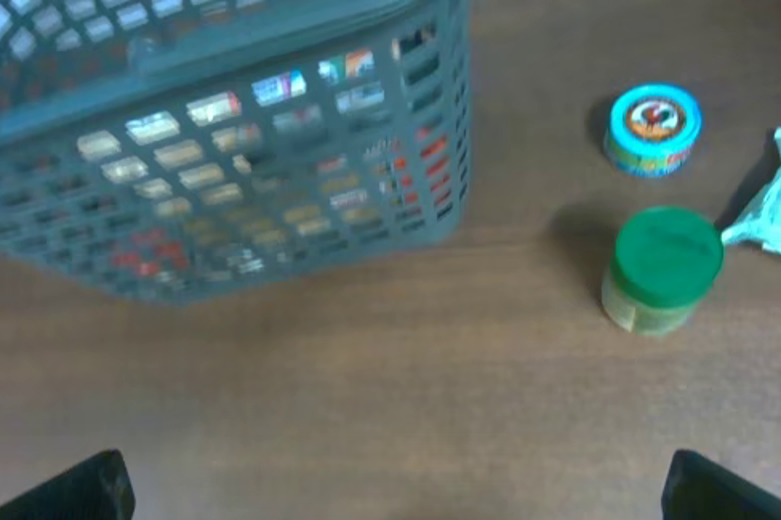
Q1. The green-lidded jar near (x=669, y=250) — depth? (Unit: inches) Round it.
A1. Approximately 13 in.

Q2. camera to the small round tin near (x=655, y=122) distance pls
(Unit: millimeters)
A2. 438 mm or so.

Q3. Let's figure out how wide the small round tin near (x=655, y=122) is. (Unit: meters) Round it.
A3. Something like 0.07 m.

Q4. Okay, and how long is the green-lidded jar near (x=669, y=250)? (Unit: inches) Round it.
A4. Estimated 4 in.

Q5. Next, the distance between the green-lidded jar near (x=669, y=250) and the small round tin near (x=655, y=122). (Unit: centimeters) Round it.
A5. I get 16 cm.

